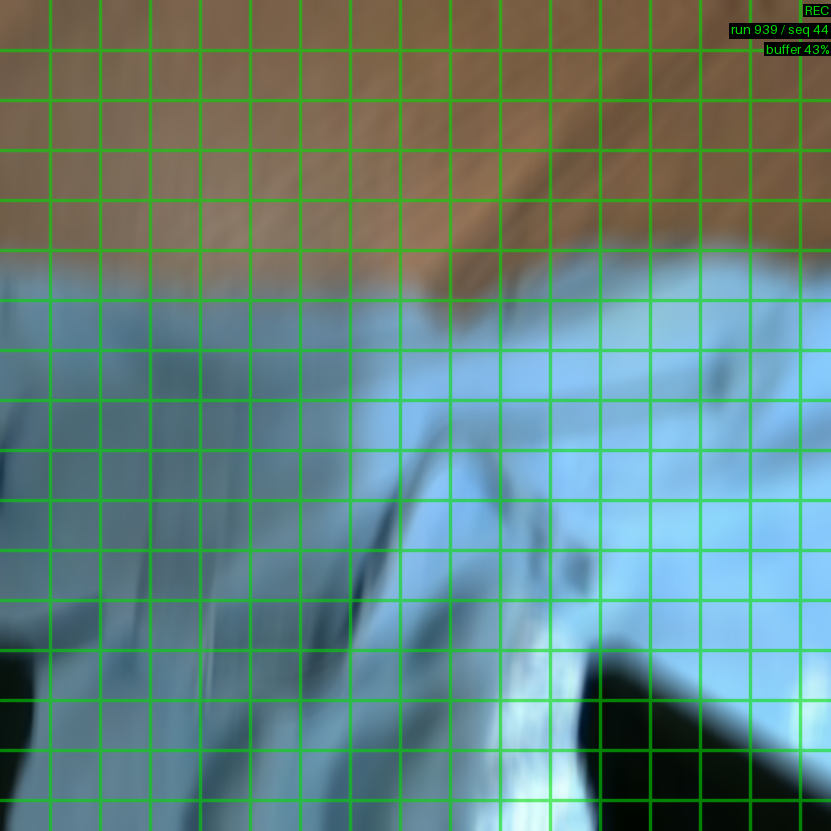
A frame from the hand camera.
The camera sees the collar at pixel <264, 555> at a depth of 6.4 inches.
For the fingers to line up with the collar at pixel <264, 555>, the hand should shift 0.4 inches to the left.
